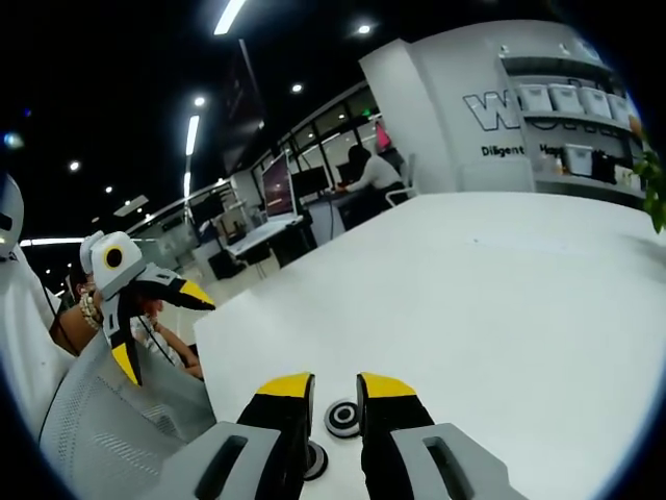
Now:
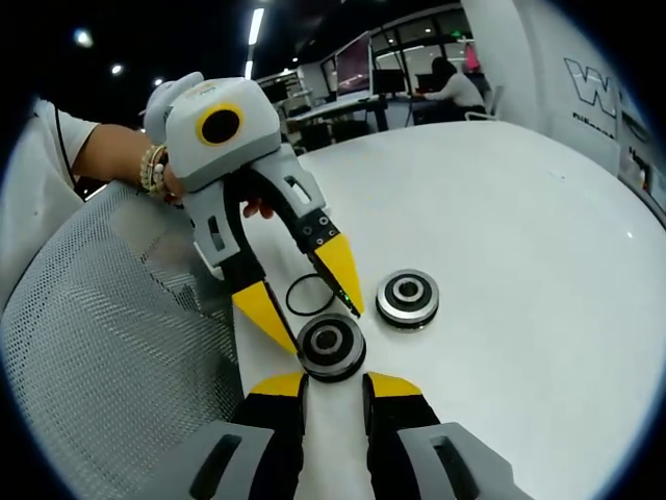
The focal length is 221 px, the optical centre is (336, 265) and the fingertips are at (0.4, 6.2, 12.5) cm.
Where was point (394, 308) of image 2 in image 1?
[337, 428]
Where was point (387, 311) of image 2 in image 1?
[333, 430]
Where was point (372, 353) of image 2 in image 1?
[332, 457]
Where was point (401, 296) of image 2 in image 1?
[340, 420]
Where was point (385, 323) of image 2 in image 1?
[334, 436]
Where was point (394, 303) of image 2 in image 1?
[337, 425]
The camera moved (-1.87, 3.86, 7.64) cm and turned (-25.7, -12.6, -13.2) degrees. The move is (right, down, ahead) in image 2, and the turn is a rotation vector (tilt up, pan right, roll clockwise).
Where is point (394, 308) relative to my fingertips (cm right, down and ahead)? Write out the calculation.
Same point in image 1: (337, 428)
Lens distortion: too large to triangulate
Estimated depth ≈ 13.1 cm
Right of the camera ≈ 3.6 cm
Down from the camera ≈ 2.7 cm
From the fingertips = (right, down, depth) − fingertips = (3.6, 2.7, 13.1) − (0.4, 6.2, 12.5) = (3.2, -3.5, 0.6) cm
Would closing now pinch that exact spot? no
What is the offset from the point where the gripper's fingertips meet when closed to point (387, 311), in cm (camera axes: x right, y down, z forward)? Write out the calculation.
Same point in image 1: (333, 430)
Lens distortion: too large to triangulate
Estimated depth ≈ 13.2 cm
Right of the camera ≈ 3.2 cm
Down from the camera ≈ 2.9 cm
From the fingertips = (right, down, depth) − fingertips = (3.2, 2.9, 13.2) − (0.4, 6.2, 12.5) = (2.8, -3.3, 0.7) cm
Would closing now pinch that exact spot? no
